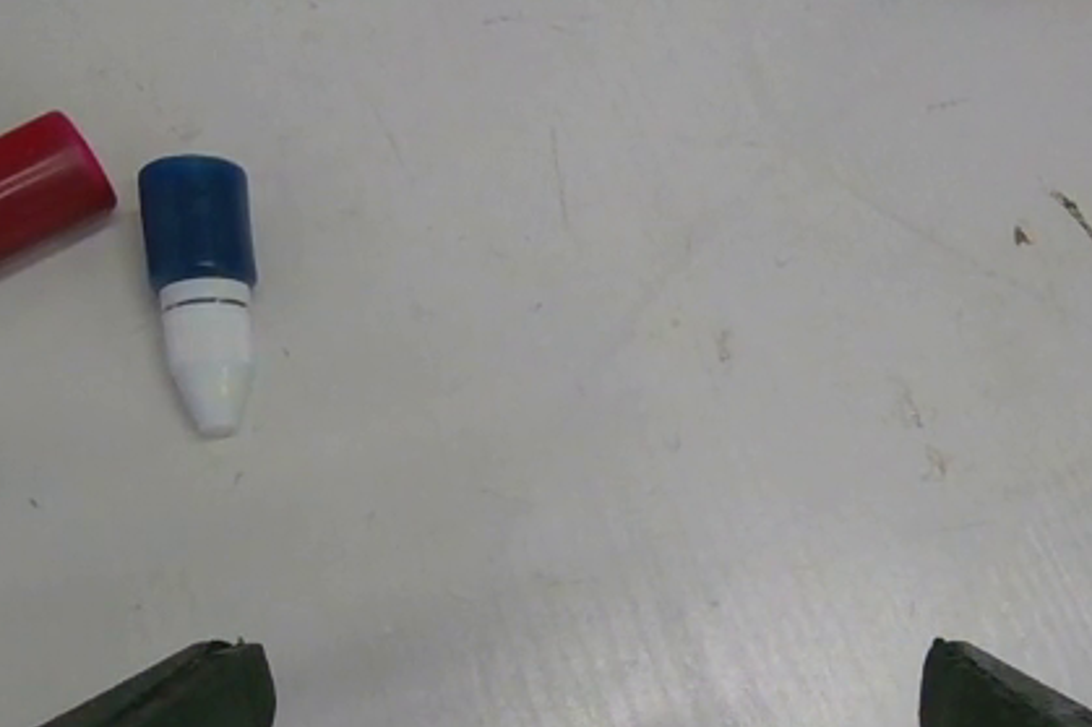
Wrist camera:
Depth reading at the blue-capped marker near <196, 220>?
The distance from the camera to the blue-capped marker near <196, 220> is 0.212m.
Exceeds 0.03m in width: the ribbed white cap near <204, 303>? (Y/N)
N.
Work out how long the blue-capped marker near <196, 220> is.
The span of the blue-capped marker near <196, 220> along its longest direction is 0.052m.
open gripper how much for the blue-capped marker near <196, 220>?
A gripper closing on the blue-capped marker near <196, 220> needs an opening of about 0.017m.
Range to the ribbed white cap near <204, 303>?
The ribbed white cap near <204, 303> appears at a camera distance of 0.213m.
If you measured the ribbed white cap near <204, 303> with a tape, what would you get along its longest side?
Based on the photo, the length of the ribbed white cap near <204, 303> is estimated at 0.029m.
